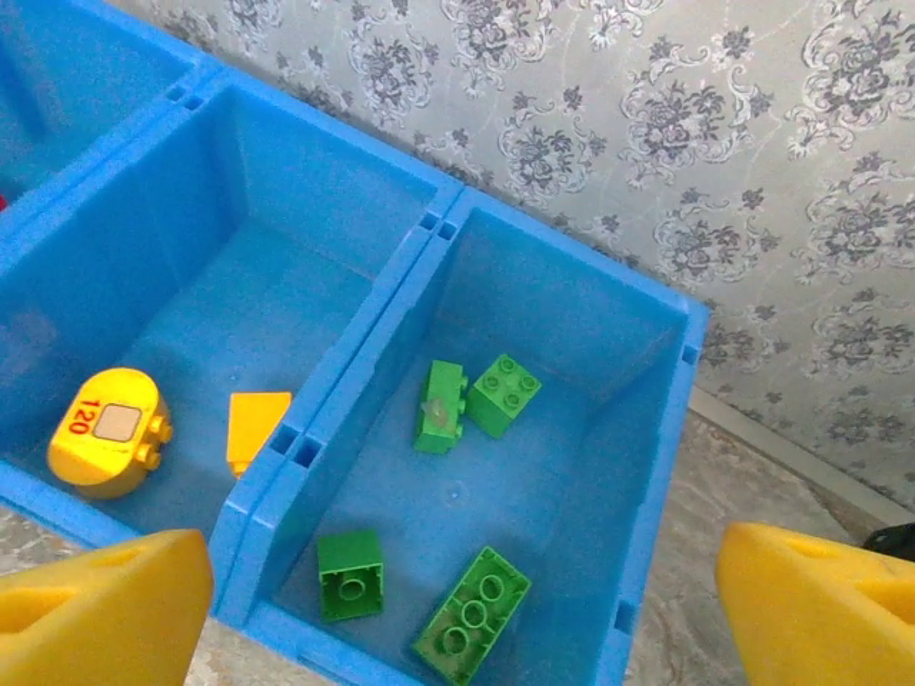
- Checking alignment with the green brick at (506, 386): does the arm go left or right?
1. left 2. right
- 2
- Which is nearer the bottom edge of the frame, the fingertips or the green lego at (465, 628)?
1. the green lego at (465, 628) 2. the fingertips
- 1
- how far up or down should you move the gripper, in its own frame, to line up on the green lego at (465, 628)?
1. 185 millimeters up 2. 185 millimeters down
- 2
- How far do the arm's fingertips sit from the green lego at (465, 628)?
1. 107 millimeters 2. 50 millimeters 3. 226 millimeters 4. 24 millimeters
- 3
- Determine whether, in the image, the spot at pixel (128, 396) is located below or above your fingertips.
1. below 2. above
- 2
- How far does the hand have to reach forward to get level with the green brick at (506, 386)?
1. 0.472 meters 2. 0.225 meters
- 2
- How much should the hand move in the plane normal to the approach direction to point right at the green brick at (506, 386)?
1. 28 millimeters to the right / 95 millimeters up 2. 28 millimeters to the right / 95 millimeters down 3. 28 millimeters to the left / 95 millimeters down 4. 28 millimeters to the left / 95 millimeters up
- 2
